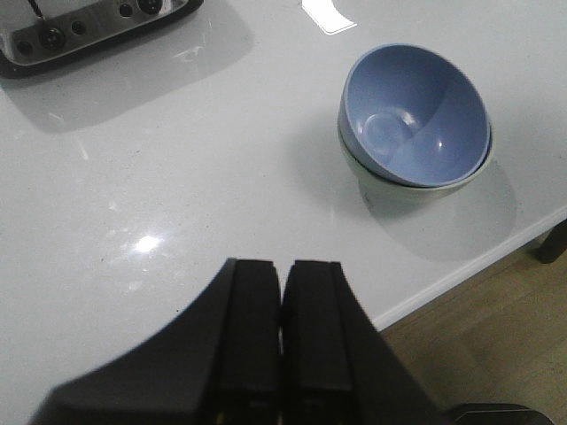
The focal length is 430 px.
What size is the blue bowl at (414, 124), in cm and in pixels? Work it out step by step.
True size ≈ 13.2 cm
Edges: (344, 91), (488, 145)
Size in the image = sqrt((488 - 344)^2 + (145 - 91)^2) = 154 px
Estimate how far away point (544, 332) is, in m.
1.115
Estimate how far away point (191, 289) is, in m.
0.370
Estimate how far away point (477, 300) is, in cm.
116.6
